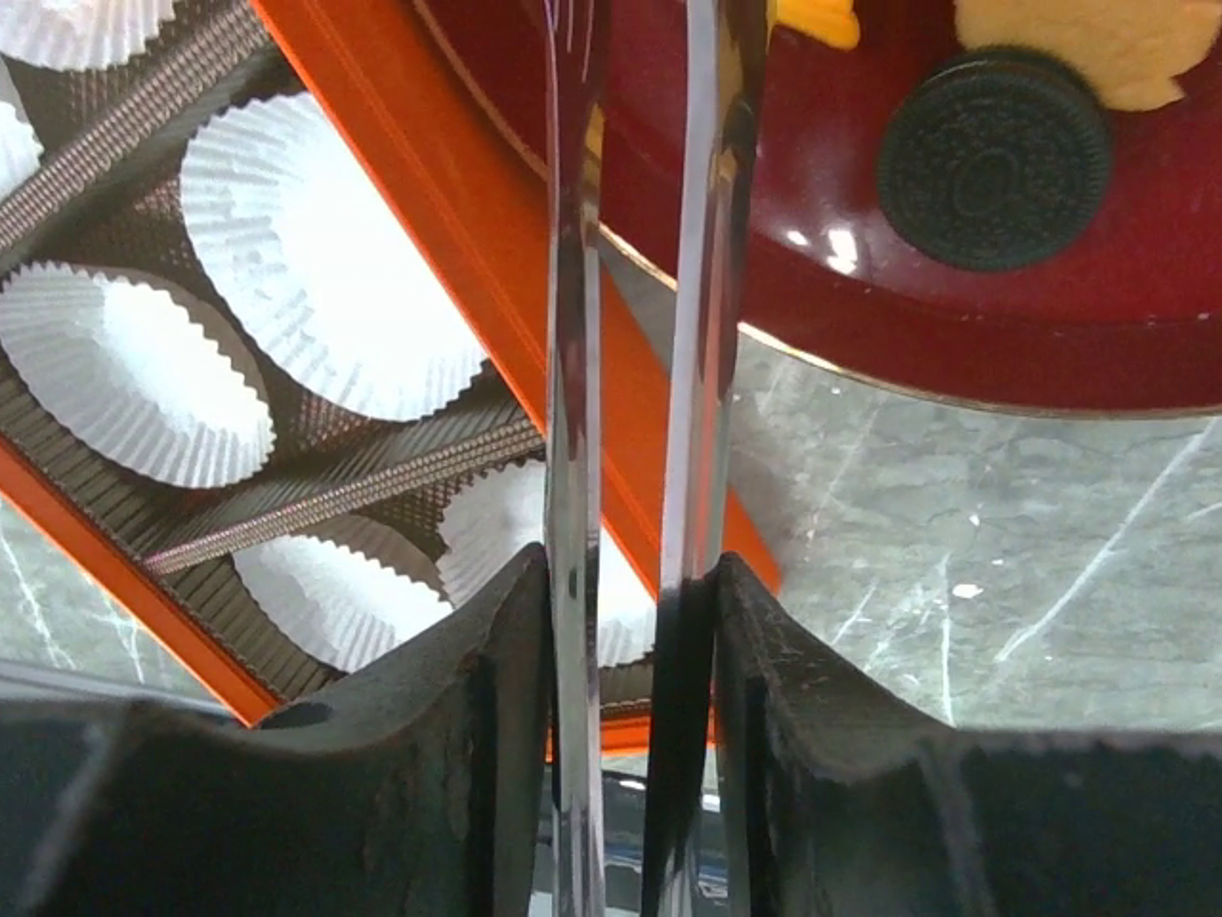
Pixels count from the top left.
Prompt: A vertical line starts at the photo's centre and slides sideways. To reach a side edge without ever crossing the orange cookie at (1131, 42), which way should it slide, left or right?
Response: left

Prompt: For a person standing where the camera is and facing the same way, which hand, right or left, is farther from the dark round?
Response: left

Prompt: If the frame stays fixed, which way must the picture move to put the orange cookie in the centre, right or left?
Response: left

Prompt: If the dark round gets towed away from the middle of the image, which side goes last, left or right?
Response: left

